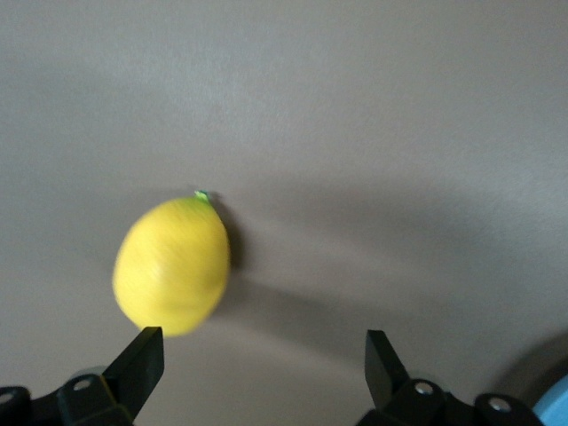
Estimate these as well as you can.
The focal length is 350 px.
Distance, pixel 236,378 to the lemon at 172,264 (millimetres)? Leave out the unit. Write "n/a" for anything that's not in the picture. 124
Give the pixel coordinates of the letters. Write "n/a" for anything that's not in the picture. n/a
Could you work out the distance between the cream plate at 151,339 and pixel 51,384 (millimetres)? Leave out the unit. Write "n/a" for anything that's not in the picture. n/a
